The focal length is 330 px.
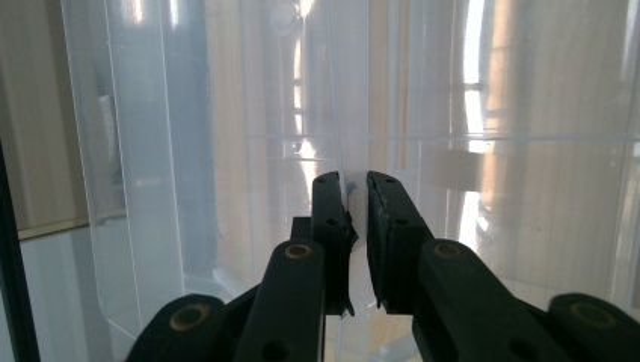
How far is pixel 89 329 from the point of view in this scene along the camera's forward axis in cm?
118.6

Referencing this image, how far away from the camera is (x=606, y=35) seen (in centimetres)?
19.7

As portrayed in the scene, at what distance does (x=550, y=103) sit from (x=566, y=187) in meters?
0.06

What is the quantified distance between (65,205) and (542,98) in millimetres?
1383

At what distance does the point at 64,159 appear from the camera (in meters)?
1.12

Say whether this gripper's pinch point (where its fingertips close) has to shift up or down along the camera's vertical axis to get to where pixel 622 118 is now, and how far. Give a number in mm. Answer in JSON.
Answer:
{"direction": "up", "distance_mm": 45}

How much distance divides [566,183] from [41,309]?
1.44 meters

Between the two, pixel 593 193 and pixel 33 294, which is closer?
pixel 593 193

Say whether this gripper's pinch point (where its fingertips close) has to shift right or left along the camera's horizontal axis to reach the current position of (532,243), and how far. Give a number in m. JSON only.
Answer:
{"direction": "right", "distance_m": 0.141}

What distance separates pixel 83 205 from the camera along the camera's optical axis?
117.0 cm

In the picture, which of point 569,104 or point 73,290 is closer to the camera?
point 569,104

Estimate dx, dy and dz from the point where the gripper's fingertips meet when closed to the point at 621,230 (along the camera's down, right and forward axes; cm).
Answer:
(2.4, 18.2, 9.4)

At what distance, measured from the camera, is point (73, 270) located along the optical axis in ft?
3.70

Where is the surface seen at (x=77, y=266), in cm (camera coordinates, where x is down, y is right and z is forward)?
(30.1, -85.1, 113.9)

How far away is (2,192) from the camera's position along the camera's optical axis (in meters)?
0.74

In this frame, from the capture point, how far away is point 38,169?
1.06 meters

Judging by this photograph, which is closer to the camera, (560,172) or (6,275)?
(560,172)

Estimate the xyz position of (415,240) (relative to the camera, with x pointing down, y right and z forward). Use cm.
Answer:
(1.4, 2.3, 7.9)

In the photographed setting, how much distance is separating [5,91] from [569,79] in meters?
1.38

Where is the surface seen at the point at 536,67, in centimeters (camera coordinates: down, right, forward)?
(-7.6, 14.4, 21.7)

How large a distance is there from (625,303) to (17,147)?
1.41 m

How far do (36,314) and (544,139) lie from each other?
1442 millimetres

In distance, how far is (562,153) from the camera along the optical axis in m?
0.22

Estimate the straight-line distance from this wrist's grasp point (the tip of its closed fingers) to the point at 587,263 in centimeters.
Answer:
20.5

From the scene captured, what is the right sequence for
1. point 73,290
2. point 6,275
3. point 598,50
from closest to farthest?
1. point 598,50
2. point 6,275
3. point 73,290

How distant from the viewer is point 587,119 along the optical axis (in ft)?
0.68

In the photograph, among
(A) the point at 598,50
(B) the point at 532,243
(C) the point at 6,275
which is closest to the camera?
(A) the point at 598,50
